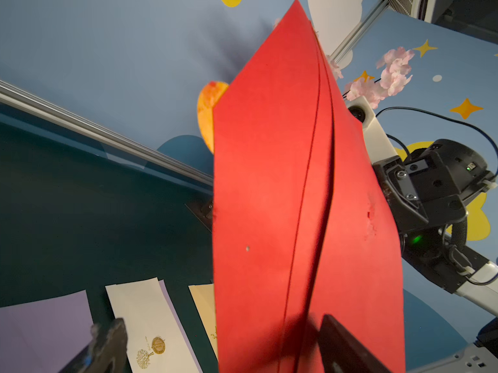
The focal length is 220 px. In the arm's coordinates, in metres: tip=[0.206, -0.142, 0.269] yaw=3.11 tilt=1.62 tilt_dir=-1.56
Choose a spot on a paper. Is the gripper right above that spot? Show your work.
Paper: pixel (286, 187)
Spot straight below the gripper: (223, 320)
Error right in the picture ≈ -0.012 m (as if seen from straight overhead; perspective puts the point's pixel right of the landing spot)
Error up in the picture ≈ 0.019 m
Picture right, in the arm's axes = (cos(yaw), sin(yaw)) = (cos(3.11), sin(3.11)) = (-1.000, 0.032)
Picture up, in the arm's axes = (-sin(yaw), cos(yaw)) = (-0.032, -1.000)
Move = error right * picture right + error up * picture up = -0.012 * (-1.000, 0.032) + 0.019 * (-0.032, -1.000) = (0.011, -0.019) m
Goal = tip + move = (0.206, -0.142) + (0.011, -0.019) = (0.217, -0.161) m
Length of the move = sqrt(0.011^2 + (-0.019)^2) = 0.022 m
Lined up (within 0.02 m)? 0.022 >= 0.02, so no
